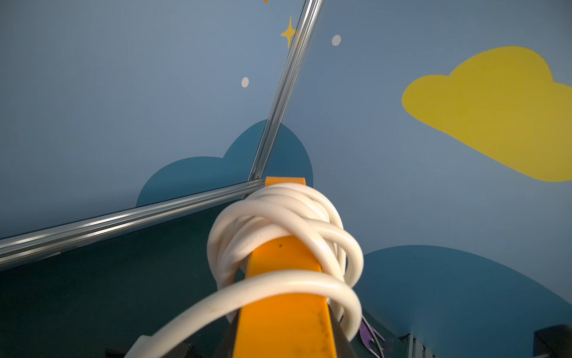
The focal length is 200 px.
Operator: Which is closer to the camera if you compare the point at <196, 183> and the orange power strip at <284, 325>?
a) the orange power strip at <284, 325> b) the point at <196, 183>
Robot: a
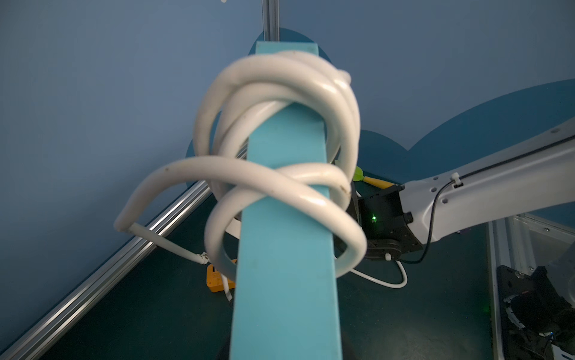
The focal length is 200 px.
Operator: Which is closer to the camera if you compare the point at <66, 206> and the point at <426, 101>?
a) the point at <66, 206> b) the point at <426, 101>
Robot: a
